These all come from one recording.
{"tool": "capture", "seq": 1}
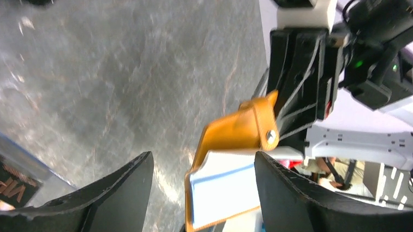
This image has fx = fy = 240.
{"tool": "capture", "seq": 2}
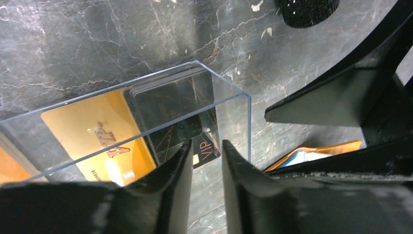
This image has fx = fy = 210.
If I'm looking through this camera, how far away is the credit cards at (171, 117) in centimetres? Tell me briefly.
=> Maybe 14.9 cm.
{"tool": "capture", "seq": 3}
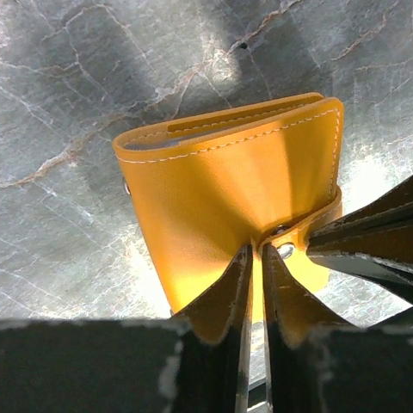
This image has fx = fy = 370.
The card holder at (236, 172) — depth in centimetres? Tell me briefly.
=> Depth: 12.3 cm.
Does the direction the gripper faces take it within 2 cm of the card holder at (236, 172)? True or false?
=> False.
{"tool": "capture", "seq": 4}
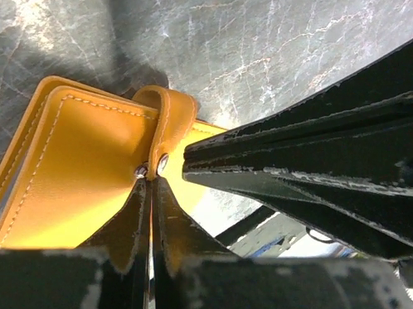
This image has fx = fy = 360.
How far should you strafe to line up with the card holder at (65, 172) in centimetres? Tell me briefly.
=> Something like 3.0 cm left.
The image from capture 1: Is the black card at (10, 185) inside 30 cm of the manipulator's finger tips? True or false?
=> True.
